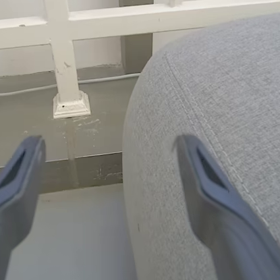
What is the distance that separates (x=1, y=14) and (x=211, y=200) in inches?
31.08

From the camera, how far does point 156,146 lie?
9.68 inches

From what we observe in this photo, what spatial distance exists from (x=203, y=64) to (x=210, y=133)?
0.234ft

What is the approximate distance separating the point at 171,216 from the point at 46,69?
27.58 inches

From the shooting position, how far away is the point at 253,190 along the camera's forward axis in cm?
16.6

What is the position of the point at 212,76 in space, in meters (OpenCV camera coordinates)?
(0.050, -0.044, 0.235)

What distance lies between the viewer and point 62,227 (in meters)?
0.52

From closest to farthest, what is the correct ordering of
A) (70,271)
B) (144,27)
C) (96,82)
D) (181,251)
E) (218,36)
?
1. (181,251)
2. (218,36)
3. (70,271)
4. (144,27)
5. (96,82)

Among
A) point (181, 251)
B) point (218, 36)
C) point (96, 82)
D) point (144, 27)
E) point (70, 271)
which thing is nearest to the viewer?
point (181, 251)

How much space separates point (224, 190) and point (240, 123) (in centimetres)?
11.5

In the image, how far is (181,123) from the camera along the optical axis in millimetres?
226

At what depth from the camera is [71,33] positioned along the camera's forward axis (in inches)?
21.35

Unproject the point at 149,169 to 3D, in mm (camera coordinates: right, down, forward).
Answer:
(7, 21, 250)

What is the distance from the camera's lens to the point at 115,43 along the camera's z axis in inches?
32.62

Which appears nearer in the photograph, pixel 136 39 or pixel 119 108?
pixel 119 108

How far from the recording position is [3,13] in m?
0.73

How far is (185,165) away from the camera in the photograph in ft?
0.33

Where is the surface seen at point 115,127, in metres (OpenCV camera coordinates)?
(-0.044, -0.022, 0.601)

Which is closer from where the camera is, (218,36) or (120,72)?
(218,36)

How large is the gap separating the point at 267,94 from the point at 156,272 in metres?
0.13

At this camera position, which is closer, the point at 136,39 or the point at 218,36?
the point at 218,36

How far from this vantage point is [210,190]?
0.09 m

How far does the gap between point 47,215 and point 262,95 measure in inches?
16.91
